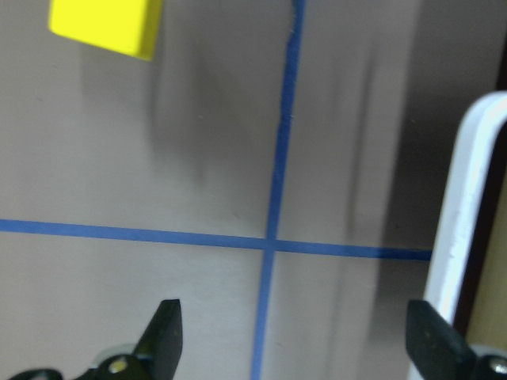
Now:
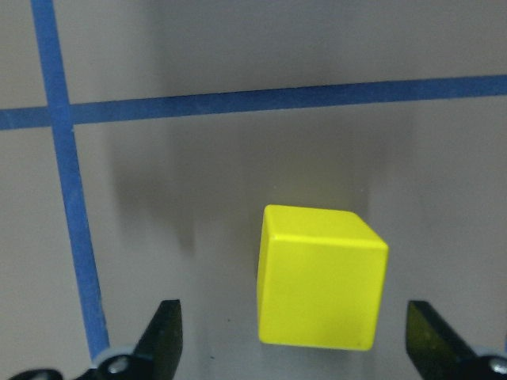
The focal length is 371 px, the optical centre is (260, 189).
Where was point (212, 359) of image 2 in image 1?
out of view
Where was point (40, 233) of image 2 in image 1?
out of view
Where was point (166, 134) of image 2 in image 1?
out of view
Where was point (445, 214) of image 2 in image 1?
out of view
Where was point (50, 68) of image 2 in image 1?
out of view
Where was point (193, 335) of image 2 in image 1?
out of view
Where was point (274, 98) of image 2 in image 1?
out of view
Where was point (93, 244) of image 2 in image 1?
out of view
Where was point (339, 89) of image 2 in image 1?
out of view
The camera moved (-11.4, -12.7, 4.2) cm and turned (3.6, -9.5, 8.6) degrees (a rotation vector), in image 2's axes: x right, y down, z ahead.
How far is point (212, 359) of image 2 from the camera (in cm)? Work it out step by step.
Same point in image 1: out of view, so can't triangulate
Estimated depth ≈ 21.4 cm
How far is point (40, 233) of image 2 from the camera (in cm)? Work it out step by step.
Same point in image 1: out of view, so can't triangulate
Estimated depth ≈ 19.6 cm
